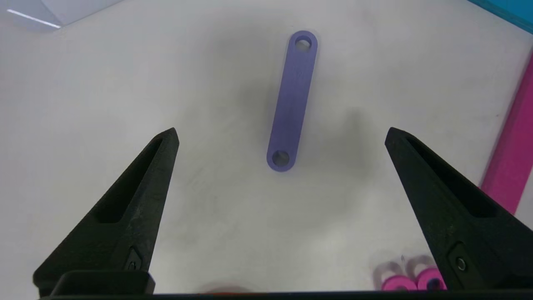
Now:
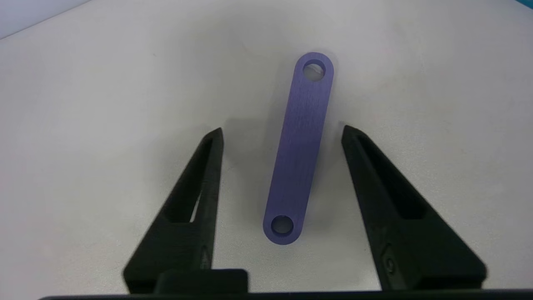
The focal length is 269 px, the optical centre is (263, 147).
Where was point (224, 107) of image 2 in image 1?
[236, 73]
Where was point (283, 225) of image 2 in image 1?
[281, 158]
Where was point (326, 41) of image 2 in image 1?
[312, 24]
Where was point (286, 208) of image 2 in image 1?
[283, 144]
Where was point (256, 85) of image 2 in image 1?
[260, 56]
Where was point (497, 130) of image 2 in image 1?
[438, 87]
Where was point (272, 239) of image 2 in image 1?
[273, 168]
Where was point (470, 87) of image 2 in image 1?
[419, 56]
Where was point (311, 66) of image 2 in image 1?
[301, 41]
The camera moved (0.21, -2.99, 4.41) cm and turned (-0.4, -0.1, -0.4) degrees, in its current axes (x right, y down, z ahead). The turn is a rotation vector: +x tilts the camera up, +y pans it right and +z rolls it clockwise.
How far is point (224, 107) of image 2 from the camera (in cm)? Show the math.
Match in image 1: (236, 73)
Lens distortion: small
Corrected for the turn = (236, 73) rotated by (0.4, 0.1, 0.4) degrees = (237, 71)
Disparity in y = 71 - 107 = -36 px
Pixels from centre = 71 - 147 = -76 px
Depth = (focal length * move down - pixels from centre * move ahead) / disparity = (269 * (-2.99) - (-76) * 4.41) / (-36) = (-804.31 - (-335.16)) / (-36) = -469.15 / (-36) = 13.0 cm
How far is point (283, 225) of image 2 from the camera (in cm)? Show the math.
Match in image 1: (281, 158)
Lens distortion: small
Corrected for the turn = (281, 158) rotated by (0.4, 0.1, 0.4) degrees = (281, 156)
Disparity in y = 156 - 225 = -69 px
Pixels from centre = 156 - 147 = 9 px
Depth = (focal length * move down - pixels from centre * move ahead) / disparity = (269 * (-2.99) - 9 * 4.41) / (-69) = (-804.31 - 39.69) / (-69) = -844 / (-69) = 12.2 cm
